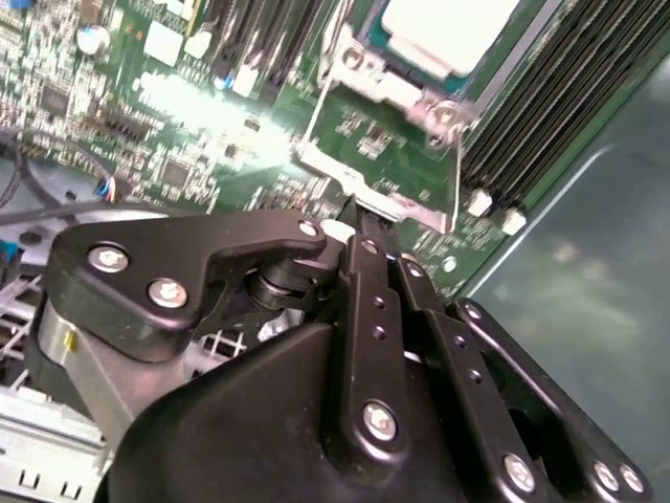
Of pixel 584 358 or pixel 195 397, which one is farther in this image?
pixel 584 358

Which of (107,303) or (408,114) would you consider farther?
(408,114)

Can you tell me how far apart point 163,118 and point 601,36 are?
18.9 centimetres

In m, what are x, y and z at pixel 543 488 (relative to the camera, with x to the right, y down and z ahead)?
(0.034, 0.039, 0.066)

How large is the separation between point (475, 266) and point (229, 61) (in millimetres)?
159

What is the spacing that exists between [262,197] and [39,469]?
0.161 m

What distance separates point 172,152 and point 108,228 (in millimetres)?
127

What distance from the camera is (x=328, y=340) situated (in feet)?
0.289

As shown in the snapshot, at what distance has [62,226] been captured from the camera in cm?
23.3

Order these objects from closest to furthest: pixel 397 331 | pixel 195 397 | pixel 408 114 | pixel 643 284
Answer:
pixel 195 397, pixel 397 331, pixel 408 114, pixel 643 284

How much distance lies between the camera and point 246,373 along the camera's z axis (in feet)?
0.231

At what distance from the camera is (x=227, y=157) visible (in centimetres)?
19.6

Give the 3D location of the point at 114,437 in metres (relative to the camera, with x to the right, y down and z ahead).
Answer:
(-0.035, 0.030, 0.066)

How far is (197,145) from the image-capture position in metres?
0.193

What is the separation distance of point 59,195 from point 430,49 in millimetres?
200

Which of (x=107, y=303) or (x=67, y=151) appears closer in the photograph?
(x=107, y=303)

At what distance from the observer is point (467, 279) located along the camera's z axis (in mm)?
232

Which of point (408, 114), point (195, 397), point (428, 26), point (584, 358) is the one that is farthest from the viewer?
point (584, 358)

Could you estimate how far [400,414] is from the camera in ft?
0.223

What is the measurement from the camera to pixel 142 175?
0.201 meters

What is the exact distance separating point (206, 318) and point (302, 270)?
1.10 inches

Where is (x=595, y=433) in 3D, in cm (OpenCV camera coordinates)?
(5.9, 4.2, 9.3)

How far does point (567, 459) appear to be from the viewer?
0.085m
